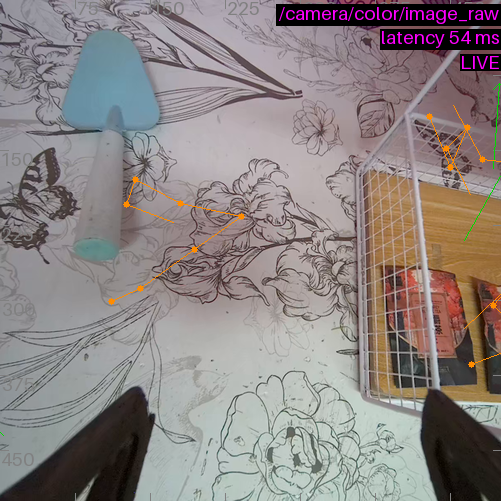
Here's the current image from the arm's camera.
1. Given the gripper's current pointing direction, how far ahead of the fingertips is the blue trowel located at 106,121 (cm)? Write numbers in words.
nineteen centimetres
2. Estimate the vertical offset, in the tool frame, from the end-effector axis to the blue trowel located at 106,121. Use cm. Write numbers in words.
seven centimetres up
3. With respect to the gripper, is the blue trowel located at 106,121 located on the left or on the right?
left
